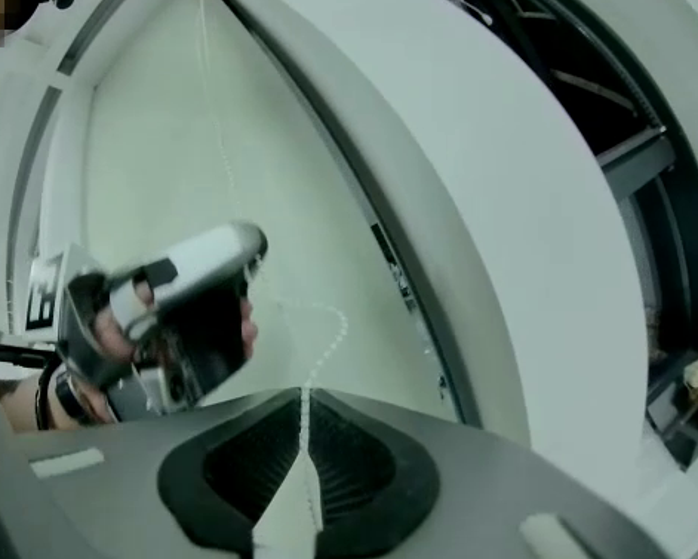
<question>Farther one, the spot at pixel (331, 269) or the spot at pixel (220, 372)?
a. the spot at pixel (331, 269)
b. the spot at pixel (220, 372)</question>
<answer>a.</answer>
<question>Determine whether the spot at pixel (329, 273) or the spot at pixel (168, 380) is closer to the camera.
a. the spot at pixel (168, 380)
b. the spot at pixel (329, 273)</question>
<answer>a.</answer>
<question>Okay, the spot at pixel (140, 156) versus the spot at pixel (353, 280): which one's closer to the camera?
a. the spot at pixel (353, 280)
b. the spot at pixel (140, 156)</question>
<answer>a.</answer>
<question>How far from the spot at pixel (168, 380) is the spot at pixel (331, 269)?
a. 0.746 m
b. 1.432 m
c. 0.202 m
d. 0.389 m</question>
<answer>c.</answer>
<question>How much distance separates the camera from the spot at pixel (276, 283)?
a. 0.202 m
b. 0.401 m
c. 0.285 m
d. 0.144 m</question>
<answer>c.</answer>
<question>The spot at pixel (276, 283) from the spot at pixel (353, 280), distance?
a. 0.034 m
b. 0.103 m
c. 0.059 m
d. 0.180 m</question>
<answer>b.</answer>
